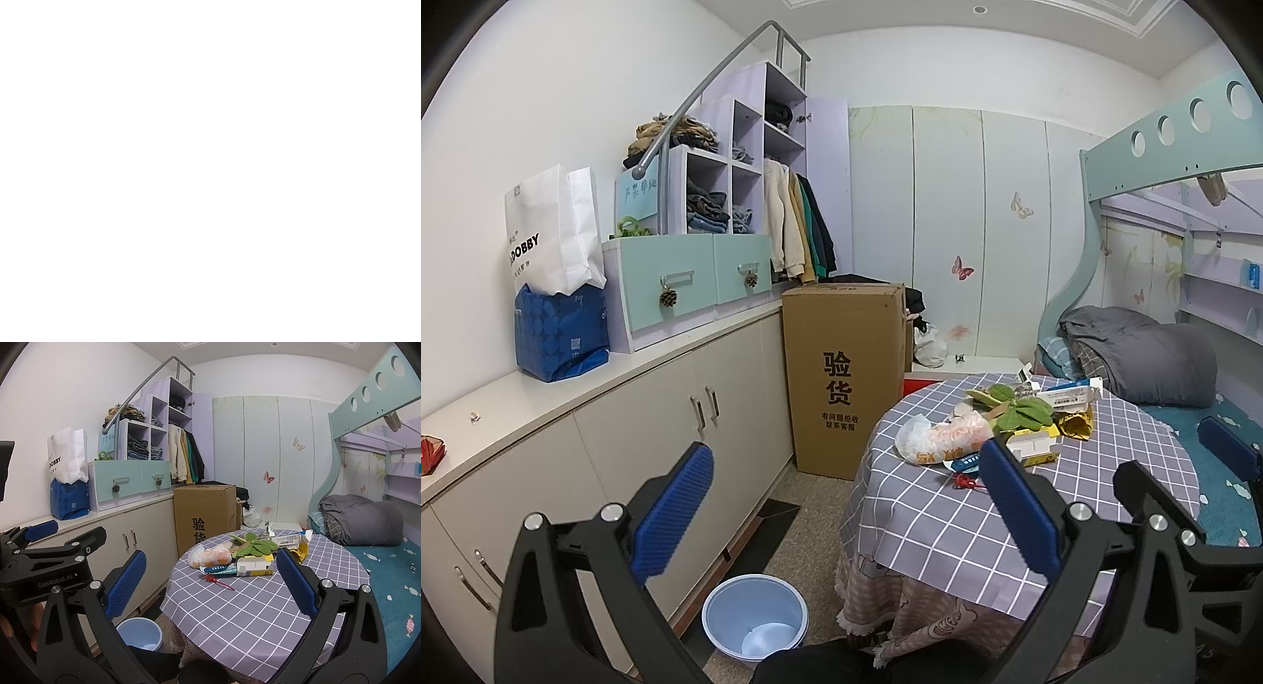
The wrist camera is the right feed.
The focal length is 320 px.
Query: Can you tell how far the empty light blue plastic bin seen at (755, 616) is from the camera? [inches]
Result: The camera is 25.9 inches from the empty light blue plastic bin seen at (755, 616).
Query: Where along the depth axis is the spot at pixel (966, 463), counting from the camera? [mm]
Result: Roughly 361 millimeters from the viewpoint.
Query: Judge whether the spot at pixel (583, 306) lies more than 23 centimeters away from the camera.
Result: Yes.
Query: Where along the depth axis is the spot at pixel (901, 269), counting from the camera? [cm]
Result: It's roughly 175.9 centimeters from the lens.
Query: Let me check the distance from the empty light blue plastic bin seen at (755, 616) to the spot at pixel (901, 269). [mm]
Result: ~1726 millimeters
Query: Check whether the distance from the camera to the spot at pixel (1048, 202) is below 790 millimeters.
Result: No.
